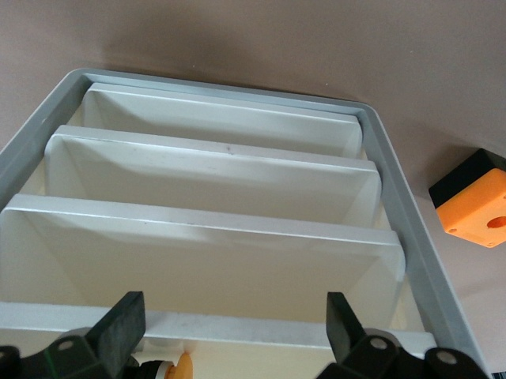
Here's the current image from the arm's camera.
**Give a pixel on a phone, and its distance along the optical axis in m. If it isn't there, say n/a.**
n/a

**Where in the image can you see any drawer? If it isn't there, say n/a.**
261,330

